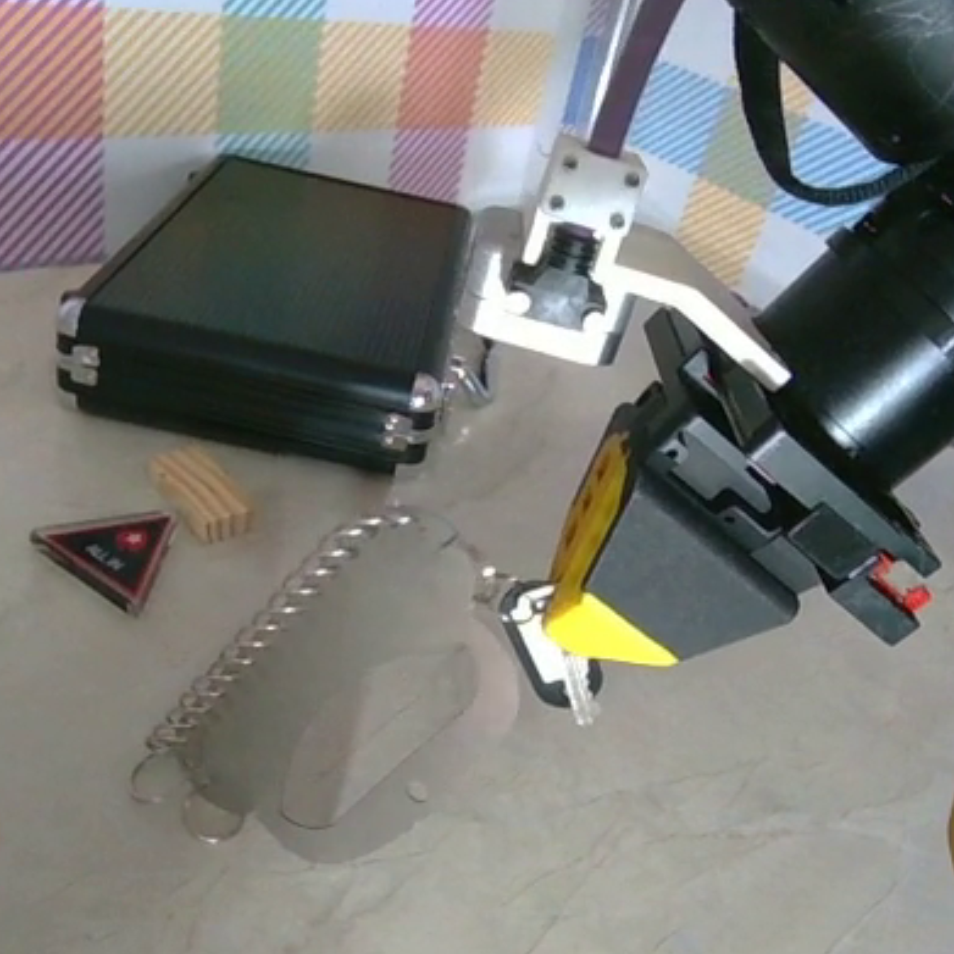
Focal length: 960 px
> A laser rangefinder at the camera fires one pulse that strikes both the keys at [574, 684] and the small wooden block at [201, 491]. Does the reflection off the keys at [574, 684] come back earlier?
Yes
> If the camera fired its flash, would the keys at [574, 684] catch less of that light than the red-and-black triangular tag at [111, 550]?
No
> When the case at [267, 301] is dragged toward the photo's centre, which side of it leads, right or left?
Right
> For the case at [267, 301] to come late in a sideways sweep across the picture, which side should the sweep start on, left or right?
Right
